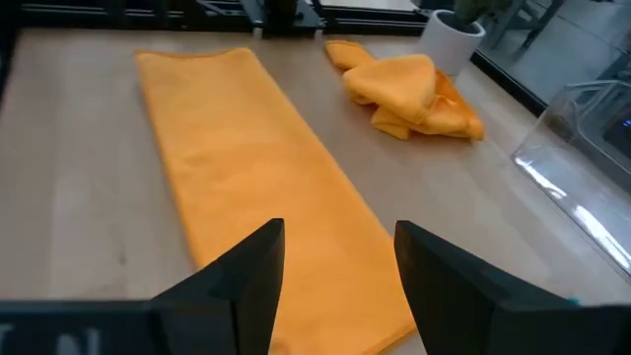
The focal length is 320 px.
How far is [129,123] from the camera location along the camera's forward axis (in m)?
0.335

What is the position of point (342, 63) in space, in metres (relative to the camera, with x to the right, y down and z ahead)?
(0.040, -0.177, 0.493)

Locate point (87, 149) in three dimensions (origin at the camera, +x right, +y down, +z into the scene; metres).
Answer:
(-0.219, -0.027, 0.302)

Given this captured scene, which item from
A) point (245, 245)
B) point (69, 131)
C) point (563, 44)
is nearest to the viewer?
point (245, 245)

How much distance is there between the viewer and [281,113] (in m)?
0.396

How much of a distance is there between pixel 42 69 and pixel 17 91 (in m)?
0.044

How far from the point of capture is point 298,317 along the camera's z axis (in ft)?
0.787

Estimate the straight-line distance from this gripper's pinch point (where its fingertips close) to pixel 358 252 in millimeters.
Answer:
186

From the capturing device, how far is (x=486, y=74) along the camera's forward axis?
24.32 inches

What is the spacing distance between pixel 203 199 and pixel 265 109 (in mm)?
152

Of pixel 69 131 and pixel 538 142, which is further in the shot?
pixel 538 142

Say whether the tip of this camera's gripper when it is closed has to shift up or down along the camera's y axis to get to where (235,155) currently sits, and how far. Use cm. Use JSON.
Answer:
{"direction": "up", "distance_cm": 4.2}

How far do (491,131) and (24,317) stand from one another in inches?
21.65

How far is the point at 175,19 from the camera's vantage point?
1.540 feet

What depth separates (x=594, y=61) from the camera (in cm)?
260.0

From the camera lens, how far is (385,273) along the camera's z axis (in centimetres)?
27.8

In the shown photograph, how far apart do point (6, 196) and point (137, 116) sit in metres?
0.133

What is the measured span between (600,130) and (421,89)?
296 millimetres

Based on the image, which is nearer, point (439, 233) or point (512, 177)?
point (439, 233)

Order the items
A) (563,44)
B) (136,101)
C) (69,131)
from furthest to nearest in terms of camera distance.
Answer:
(563,44) > (136,101) > (69,131)

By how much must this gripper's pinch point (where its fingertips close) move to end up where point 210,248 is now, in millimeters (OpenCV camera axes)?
(-98, 39, 153)

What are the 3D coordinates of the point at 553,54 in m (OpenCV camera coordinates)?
(2.062, -1.073, 2.746)

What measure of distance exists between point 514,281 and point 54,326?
0.247 ft

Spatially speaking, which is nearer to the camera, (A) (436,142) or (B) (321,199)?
(B) (321,199)

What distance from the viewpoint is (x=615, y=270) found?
1.148ft

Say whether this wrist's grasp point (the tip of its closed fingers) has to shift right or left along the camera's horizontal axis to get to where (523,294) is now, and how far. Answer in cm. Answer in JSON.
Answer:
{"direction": "right", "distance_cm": 2.8}

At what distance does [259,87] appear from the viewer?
0.424 metres
